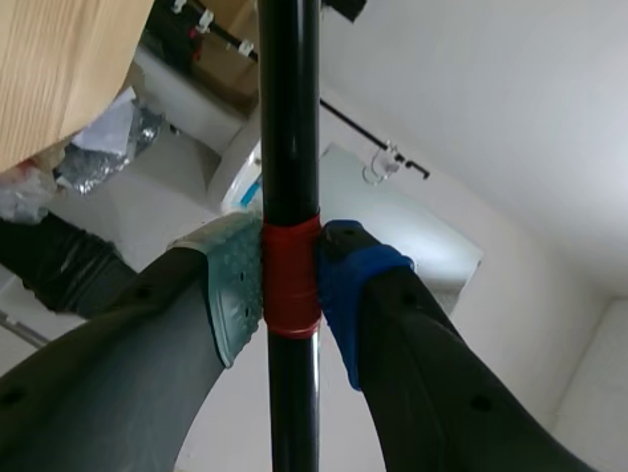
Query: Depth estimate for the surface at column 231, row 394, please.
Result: 2.38 metres
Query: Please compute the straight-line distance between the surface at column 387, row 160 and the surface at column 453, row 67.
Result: 0.74 metres
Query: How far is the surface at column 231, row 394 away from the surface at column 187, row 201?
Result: 0.89 metres
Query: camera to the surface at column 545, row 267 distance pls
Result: 2.63 metres
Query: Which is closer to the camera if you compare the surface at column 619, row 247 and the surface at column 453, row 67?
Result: the surface at column 453, row 67
